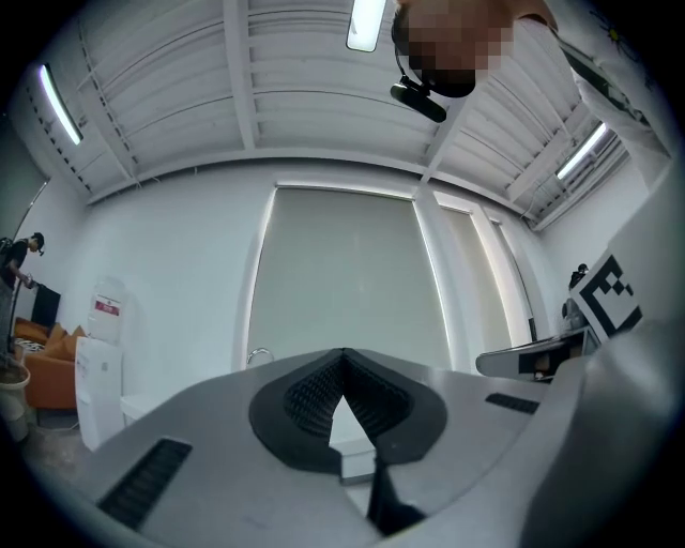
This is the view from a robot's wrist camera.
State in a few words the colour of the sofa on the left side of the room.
orange-brown
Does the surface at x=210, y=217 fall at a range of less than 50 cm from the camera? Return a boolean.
false
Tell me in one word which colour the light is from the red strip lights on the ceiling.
White
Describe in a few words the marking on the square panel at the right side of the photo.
black-and-white blocky marker pattern
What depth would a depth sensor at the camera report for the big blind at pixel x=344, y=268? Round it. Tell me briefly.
Depth: 127 cm.
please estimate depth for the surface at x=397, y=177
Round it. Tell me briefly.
Close to 162 cm.
